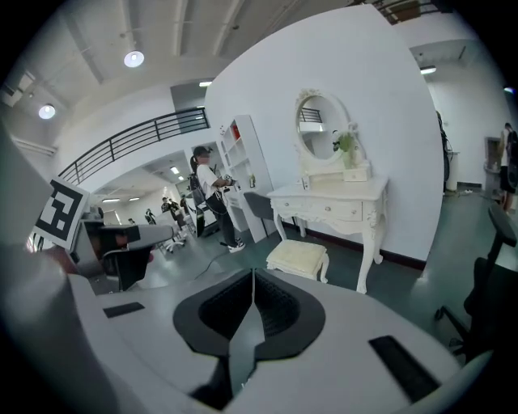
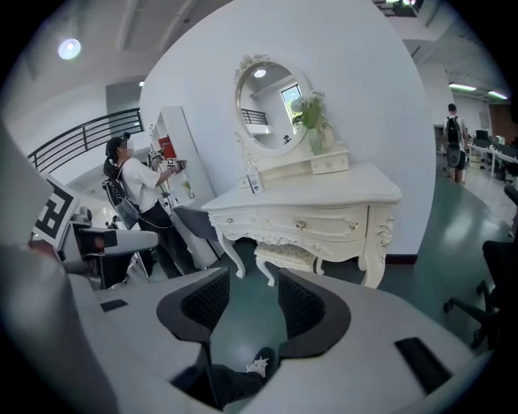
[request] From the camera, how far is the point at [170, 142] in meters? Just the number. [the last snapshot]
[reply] 1.06
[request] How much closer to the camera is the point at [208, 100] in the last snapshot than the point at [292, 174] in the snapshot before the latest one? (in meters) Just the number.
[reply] 0.61
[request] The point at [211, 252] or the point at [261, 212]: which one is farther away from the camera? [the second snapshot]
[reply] point at [211, 252]
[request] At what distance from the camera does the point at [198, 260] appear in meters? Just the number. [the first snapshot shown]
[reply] 1.88
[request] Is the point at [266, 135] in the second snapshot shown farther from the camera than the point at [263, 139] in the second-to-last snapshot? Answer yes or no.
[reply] No
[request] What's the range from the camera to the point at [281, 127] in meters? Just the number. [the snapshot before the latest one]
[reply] 1.24
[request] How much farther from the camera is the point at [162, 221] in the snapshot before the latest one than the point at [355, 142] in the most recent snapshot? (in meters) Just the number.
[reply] 2.16
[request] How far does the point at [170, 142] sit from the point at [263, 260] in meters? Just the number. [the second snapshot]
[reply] 1.47
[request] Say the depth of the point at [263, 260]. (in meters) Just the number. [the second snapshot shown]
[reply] 0.74
